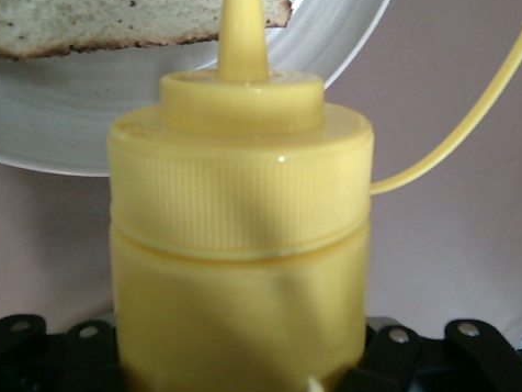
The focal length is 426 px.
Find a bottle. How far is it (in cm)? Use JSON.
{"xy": [244, 232], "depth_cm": 7.5}
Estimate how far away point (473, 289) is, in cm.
46.6
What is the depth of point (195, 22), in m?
0.158
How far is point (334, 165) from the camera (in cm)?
7.9
